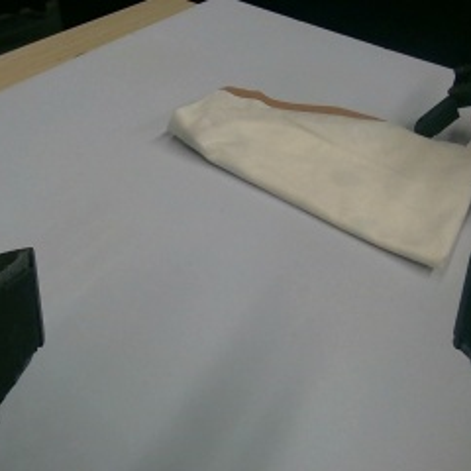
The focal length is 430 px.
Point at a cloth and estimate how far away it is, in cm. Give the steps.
Pixel: (381, 181)
Endpoints: (194, 102), (468, 209)
Apparent span = √((468 - 194)² + (209 - 102)²) = 294 px
True span ≈ 23.0 cm
Depth = focal length × true span / apparent span = 430 × 23.0 / 294 = 33.6 cm
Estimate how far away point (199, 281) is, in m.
0.263
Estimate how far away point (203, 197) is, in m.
0.315
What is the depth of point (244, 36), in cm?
52.2
